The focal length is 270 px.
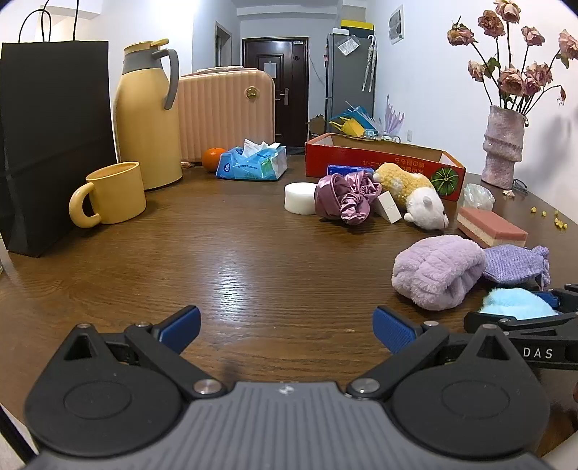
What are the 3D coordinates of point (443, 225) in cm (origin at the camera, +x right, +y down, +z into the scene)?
(21.6, -2.2, 33.2)

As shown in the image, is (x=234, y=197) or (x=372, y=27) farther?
(x=372, y=27)

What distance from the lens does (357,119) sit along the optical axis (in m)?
2.512

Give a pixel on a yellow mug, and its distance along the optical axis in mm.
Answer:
[112,193], 335 mm

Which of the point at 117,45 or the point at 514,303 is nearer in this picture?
the point at 514,303

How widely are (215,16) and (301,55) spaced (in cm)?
185.7

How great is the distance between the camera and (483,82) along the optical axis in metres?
0.542

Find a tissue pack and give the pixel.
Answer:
(253,163)

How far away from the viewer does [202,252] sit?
292mm

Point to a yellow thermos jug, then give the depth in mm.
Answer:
[148, 116], 420 mm

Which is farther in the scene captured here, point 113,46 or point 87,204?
point 113,46

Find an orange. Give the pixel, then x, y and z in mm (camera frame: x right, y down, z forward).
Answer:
(213, 159), at (-163, -180, 561)

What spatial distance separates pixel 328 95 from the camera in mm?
2793

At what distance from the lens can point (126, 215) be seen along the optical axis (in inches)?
14.27

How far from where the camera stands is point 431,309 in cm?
19.8

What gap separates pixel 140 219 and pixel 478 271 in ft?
1.458

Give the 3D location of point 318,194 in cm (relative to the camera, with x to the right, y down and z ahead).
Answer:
(3.9, -6.0, 33.9)

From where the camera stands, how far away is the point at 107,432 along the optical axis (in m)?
0.035

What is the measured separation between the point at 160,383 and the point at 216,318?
15.4cm

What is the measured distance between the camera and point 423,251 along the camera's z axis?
0.206 meters

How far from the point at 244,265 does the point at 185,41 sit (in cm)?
294.6

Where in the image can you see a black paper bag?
(54,145)
